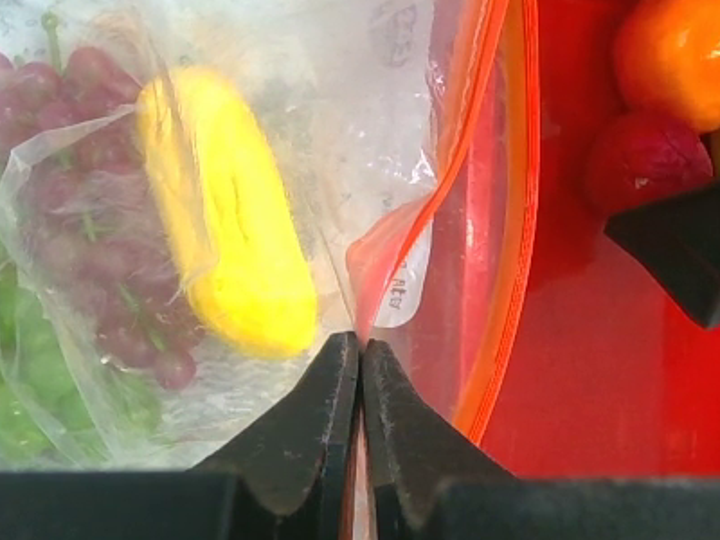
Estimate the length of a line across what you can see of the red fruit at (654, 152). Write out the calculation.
Actual size ≈ 6.1 cm
Endpoints: (583, 174), (700, 138)
Apparent size = sqrt((700 - 583)^2 + (174 - 138)^2) = 122 px
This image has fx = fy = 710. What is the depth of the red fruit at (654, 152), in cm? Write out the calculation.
Distance = focal length * actual size / apparent size = 710 * 6.1 / 122 = 35.5 cm
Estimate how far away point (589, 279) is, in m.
0.419
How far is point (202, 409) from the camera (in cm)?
29.7
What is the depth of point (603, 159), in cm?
37.8
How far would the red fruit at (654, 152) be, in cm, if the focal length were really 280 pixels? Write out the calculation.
Distance = focal length * actual size / apparent size = 280 * 6.1 / 122 = 14.0 cm
